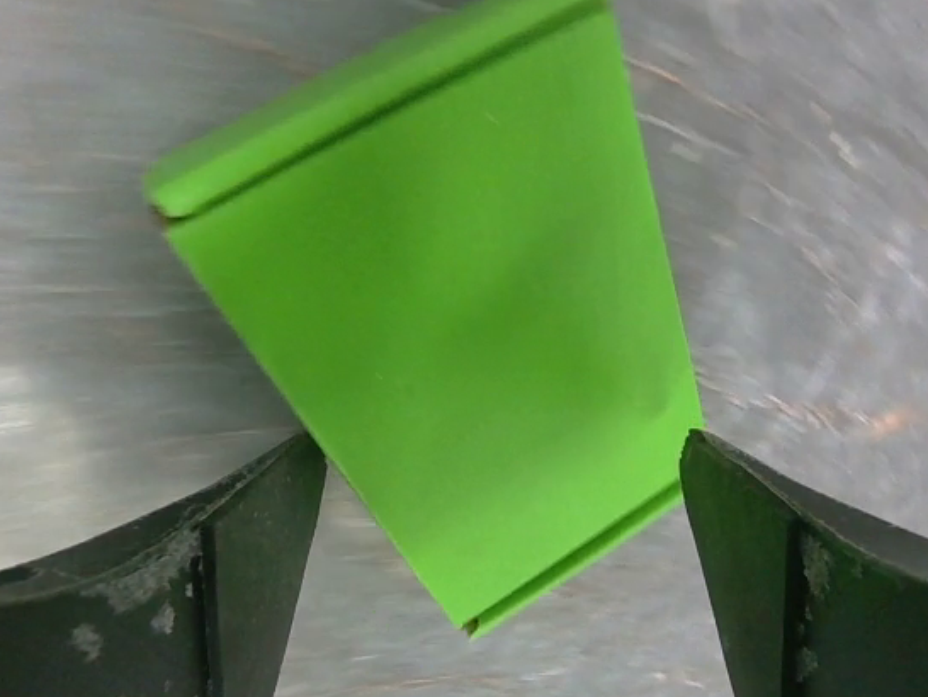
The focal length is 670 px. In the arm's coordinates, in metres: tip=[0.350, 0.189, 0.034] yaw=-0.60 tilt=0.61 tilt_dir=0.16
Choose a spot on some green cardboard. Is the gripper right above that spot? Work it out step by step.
Green cardboard: pixel (422, 237)
Spot straight below the gripper: (498, 447)
Gap right in the image: about -0.017 m
Gap up in the image: about 0.053 m
Image right, in the arm's axes = (cos(yaw), sin(yaw)) = (cos(-0.60), sin(-0.60)) = (0.825, -0.565)
Image up, in the arm's axes = (-sin(yaw), cos(yaw)) = (0.565, 0.825)
Move = gap right * image right + gap up * image up = -0.017 * (0.825, -0.565) + 0.053 * (0.565, 0.825) = (0.016, 0.053) m
Goal = tip + move = (0.350, 0.189) + (0.016, 0.053) = (0.366, 0.242) m
Distance to move = sqrt(0.016^2 + 0.053^2) = 0.055 m
Lined up (within 0.02 m)? 0.055 >= 0.02, so no
